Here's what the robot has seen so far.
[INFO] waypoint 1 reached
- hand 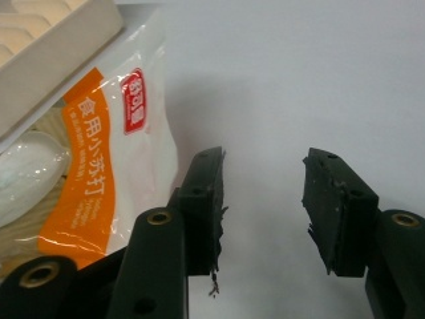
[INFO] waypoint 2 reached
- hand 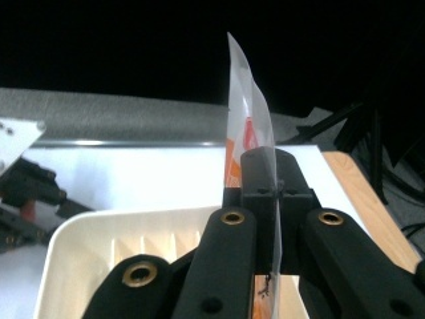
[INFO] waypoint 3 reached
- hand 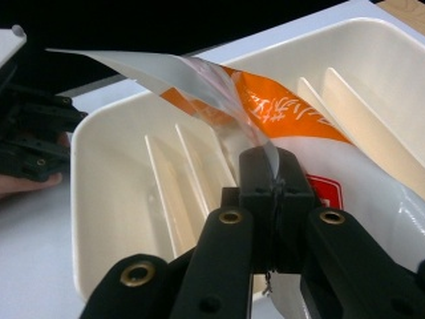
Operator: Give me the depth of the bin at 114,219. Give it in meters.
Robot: 0.196
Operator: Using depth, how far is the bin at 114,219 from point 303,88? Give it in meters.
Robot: 0.170
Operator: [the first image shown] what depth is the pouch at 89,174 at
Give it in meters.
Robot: 0.189
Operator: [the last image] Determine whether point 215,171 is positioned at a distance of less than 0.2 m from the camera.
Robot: no
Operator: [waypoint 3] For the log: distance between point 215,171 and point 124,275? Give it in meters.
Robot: 0.193
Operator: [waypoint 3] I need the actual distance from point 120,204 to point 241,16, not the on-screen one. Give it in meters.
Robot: 1.195
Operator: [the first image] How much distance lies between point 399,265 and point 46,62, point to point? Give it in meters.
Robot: 0.347
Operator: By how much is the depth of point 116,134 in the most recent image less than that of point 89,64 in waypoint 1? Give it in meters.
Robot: 0.124
